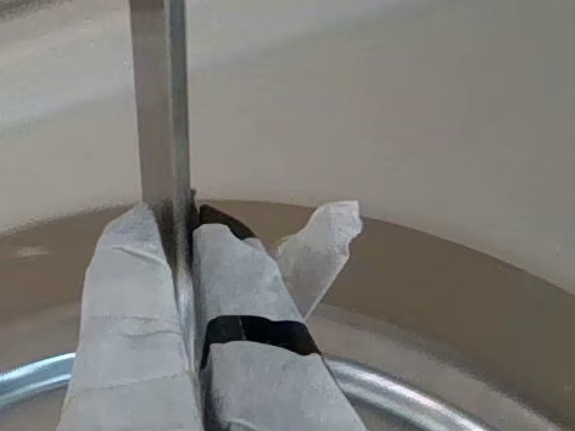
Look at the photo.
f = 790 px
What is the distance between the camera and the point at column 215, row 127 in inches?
9.1

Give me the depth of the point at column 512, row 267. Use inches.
8.3

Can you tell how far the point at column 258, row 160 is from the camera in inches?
8.9

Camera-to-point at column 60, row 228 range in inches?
8.4

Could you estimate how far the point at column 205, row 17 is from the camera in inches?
9.2

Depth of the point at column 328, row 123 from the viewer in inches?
9.2

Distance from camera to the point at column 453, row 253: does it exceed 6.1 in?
yes

